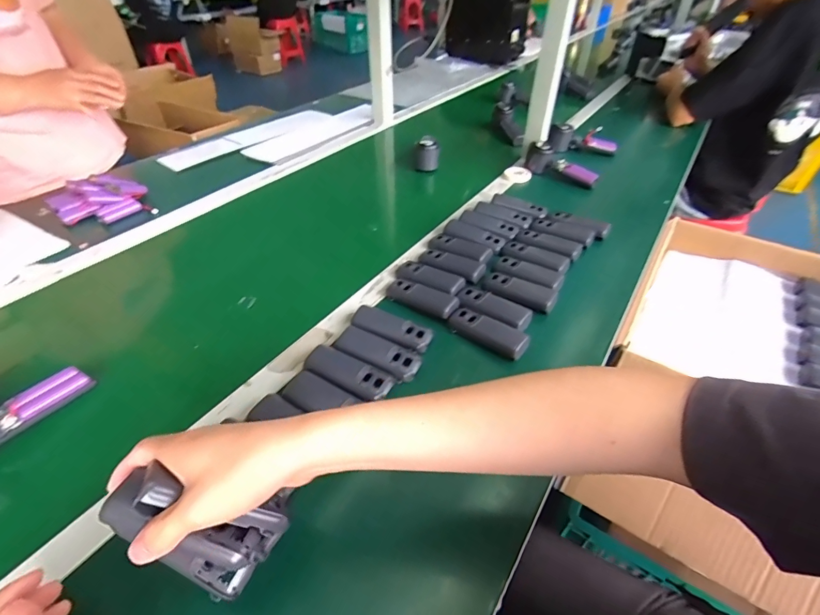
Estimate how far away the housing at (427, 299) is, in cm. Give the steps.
Opposite edges: (387, 287), (455, 310)
True size ≈ 10.2 cm
Size in pixels = sqrt((455 - 387)^2 + (310 - 287)^2) = 72 px
Focal length ≈ 410 px
Depth = focal length * true size / size in pixels = 410 * 10.2 / 72 = 58.1 cm
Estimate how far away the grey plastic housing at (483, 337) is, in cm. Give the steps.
Opposite edges: (449, 316), (525, 350)
True size ≈ 11.0 cm
Size in pixels = sqrt((525 - 449)^2 + (350 - 316)^2) = 83 px
Depth = focal length * true size / size in pixels = 410 * 11.0 / 83 = 54.3 cm
